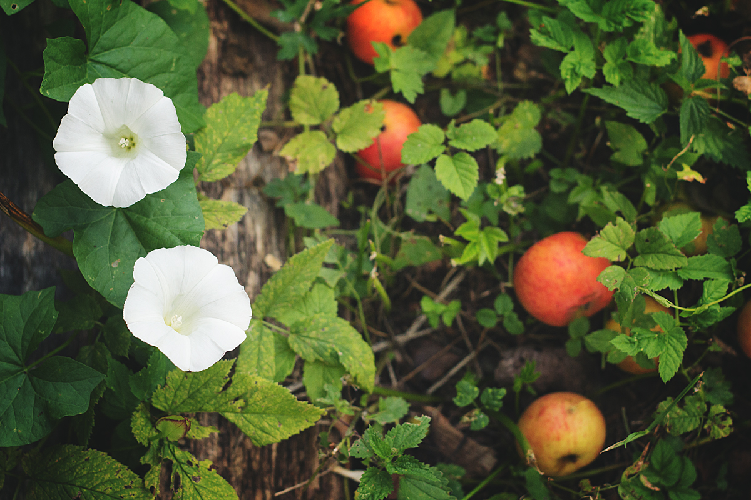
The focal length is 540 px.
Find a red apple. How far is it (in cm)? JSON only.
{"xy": [560, 279], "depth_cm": 34.2}
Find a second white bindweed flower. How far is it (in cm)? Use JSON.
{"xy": [119, 141], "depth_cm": 25.1}
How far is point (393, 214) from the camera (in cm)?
43.1
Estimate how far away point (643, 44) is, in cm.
32.4
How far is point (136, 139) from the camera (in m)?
0.251
